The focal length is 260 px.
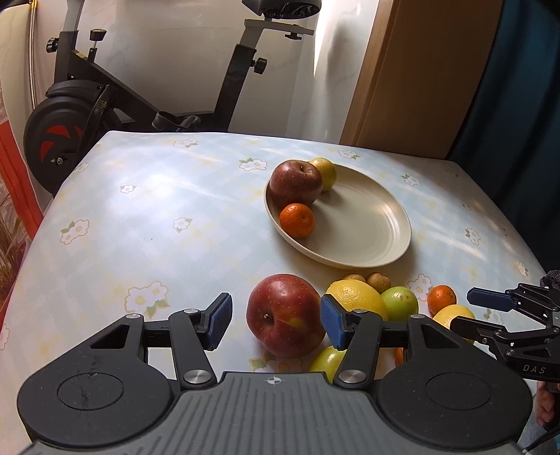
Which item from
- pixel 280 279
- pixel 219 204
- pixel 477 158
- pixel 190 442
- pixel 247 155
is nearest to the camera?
pixel 190 442

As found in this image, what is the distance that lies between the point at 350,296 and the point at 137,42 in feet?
3.63

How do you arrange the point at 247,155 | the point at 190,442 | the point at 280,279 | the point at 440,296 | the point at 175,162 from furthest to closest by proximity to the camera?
the point at 247,155, the point at 175,162, the point at 440,296, the point at 280,279, the point at 190,442

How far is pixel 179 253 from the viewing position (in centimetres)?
26.3

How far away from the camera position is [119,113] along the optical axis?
0.71 m

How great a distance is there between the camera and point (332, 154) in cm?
47.6

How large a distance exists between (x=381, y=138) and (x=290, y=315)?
0.52m

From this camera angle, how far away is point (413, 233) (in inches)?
13.82

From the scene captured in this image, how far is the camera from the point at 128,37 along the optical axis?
2.246 feet

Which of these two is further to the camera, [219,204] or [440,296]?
[219,204]

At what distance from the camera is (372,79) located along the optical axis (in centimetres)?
45.5

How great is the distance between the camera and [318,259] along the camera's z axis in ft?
0.86

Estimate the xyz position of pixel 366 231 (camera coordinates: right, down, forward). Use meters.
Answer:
(0.112, 0.005, 0.331)

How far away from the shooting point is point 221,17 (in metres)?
0.73

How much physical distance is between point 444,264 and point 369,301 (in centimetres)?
19.9

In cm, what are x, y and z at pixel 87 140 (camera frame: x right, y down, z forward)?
(-61.6, -29.0, 64.8)

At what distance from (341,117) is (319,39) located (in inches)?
14.06

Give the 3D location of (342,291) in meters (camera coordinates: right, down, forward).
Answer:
(0.051, 0.052, 0.208)

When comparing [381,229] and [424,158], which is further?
[424,158]

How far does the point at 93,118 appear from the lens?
60.7 centimetres

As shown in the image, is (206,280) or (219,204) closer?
(206,280)

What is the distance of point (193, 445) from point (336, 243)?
28.4cm

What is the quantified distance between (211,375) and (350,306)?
15.6cm
